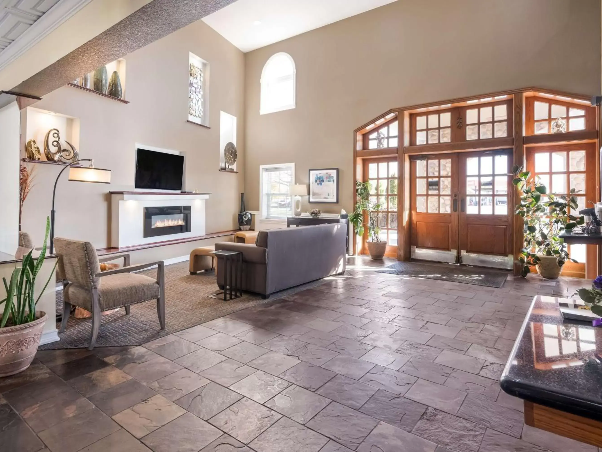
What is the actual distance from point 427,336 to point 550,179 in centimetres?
435

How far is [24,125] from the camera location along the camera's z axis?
4.60 meters

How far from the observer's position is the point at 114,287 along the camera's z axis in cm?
292

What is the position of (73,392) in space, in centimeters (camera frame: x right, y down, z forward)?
(-138, 101, 212)

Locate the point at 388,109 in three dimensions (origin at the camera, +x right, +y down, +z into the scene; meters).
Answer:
(1.73, -2.29, 7.16)

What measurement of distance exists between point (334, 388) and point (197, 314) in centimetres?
193

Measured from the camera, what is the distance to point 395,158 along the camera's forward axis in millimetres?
7372

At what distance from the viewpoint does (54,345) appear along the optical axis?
2.81 m

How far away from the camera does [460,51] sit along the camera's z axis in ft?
21.1

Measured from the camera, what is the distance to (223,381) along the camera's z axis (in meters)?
2.31

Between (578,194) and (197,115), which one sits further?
(197,115)

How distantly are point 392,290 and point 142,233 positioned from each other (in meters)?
4.22

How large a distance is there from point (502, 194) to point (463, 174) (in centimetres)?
75

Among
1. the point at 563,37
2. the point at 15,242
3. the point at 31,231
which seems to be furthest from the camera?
the point at 563,37

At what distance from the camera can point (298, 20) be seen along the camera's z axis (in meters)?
7.76

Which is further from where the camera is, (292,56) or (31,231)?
(292,56)

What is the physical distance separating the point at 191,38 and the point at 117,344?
662cm

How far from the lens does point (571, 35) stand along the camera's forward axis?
5534 mm

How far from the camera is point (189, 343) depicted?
9.59 ft

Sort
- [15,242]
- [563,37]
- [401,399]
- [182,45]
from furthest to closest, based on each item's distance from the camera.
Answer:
1. [182,45]
2. [563,37]
3. [15,242]
4. [401,399]

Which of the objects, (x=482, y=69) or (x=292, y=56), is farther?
(x=292, y=56)

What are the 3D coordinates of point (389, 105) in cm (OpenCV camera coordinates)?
(175, -238, 720)

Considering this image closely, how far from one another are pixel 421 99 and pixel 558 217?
3.05 m
